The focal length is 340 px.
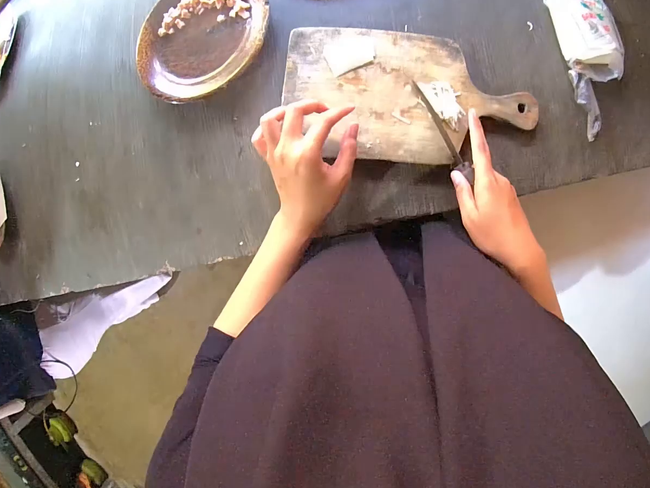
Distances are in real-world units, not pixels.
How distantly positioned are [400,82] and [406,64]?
0.023 m

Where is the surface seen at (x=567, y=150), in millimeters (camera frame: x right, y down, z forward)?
(323, -123, 351)

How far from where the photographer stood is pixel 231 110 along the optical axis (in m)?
0.387

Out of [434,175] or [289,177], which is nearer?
[289,177]

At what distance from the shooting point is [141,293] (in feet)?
3.995

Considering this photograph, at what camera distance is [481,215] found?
0.985 feet

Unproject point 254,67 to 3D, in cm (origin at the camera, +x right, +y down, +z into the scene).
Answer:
(-9.5, -21.5, 37.1)

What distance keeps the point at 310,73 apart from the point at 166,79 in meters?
0.194

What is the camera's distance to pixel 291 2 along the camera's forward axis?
0.352 m

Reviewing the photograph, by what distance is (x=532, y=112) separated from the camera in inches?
13.29

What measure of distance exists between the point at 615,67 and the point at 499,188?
12.12 inches

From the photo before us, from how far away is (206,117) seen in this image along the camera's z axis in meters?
0.390

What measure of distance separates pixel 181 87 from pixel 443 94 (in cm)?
32.2

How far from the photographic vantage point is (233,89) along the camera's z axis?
14.98 inches

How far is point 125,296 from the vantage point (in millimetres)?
1061

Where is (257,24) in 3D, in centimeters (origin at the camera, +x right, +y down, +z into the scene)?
(-9.4, -26.2, 34.0)

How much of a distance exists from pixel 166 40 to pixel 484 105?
432 millimetres

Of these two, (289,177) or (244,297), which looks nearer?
(289,177)

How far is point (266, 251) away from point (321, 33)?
0.262 metres

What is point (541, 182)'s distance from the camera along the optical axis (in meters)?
0.368
